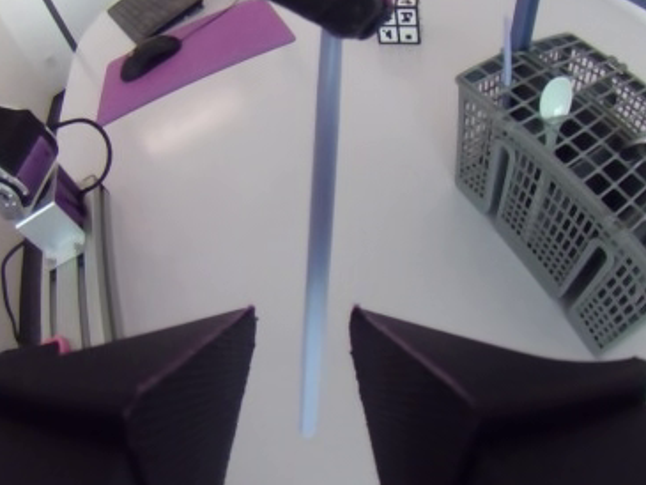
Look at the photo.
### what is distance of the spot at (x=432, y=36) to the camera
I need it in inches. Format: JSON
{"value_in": 20.0}

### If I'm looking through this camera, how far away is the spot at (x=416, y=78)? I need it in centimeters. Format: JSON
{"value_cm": 45.8}

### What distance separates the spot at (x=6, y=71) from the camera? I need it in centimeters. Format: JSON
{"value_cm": 181.0}

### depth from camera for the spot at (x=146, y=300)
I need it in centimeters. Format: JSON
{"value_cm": 36.0}

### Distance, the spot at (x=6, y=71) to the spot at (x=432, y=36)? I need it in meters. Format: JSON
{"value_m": 2.661}

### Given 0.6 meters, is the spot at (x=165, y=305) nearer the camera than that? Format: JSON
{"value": true}

